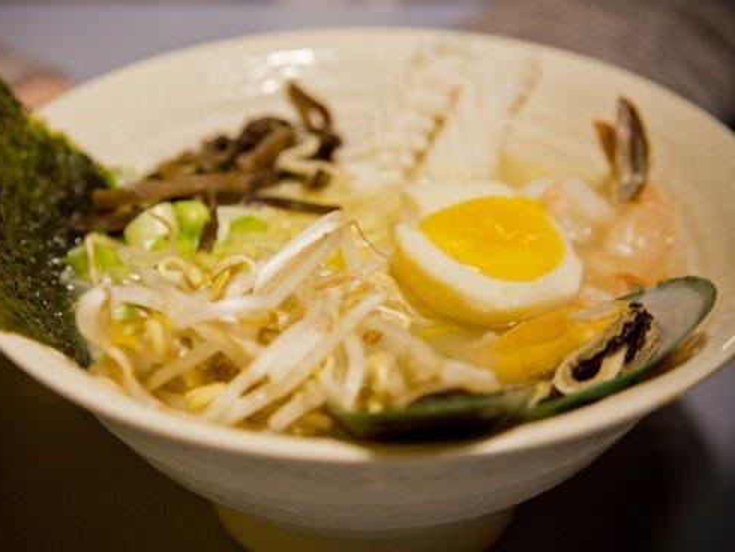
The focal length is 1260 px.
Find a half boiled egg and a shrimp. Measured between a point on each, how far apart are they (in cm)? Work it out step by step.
Half boiled egg: at (482, 252), depth ≈ 36.4 cm
Shrimp: at (618, 219), depth ≈ 38.7 cm
Offset in the image plane ≈ 4.7 cm
Depth offset = 38.7 - 36.4 = 2.3 cm
Straight-line distance = √(offset in the image plane² + depth offset²) = √(4.7² + 2.3²) = 5.2 cm
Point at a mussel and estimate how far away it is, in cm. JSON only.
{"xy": [567, 381], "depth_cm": 30.1}
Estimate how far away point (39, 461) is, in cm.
36.0
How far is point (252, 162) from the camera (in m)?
0.418
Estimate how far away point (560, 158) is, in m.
0.428
